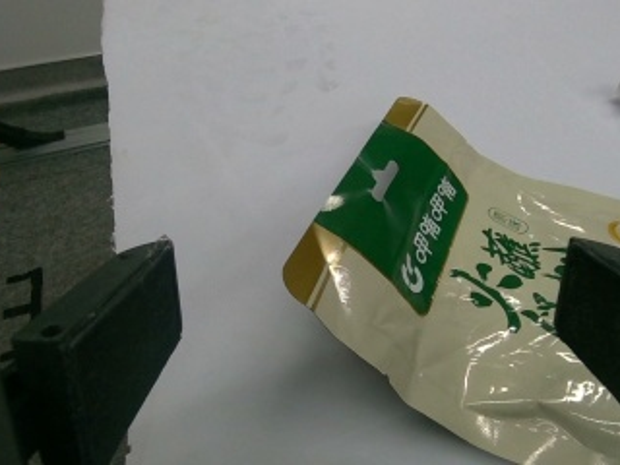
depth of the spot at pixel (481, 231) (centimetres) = 17.7
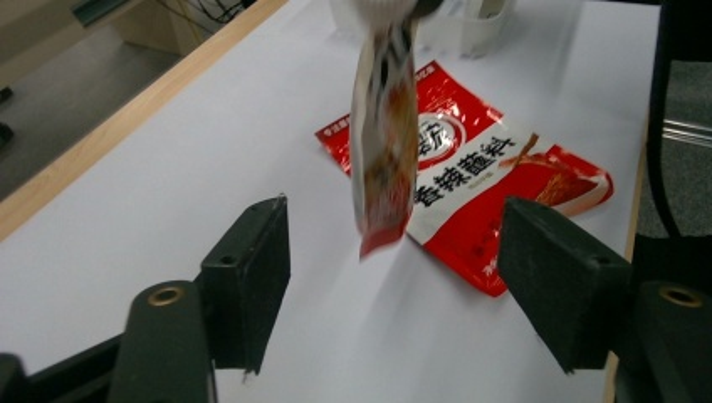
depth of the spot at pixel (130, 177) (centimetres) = 37.7
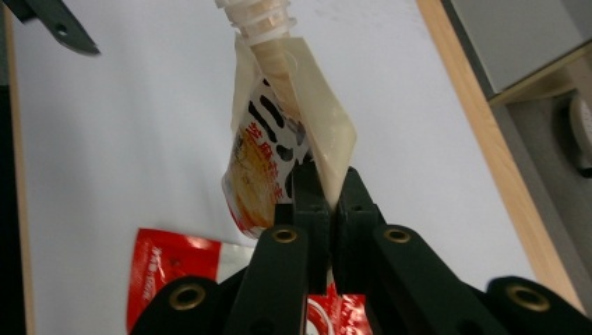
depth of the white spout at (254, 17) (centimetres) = 8.1
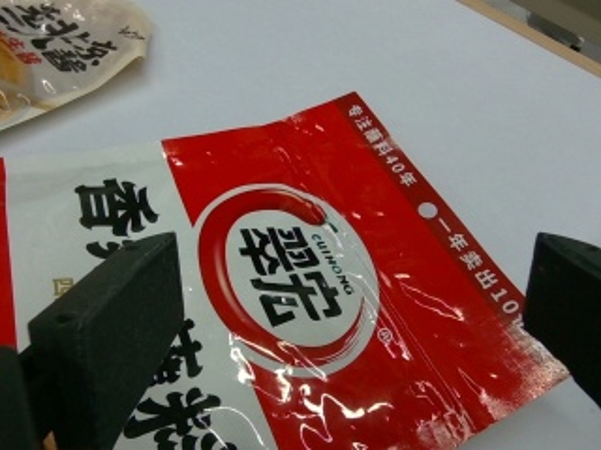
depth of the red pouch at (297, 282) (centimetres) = 15.1
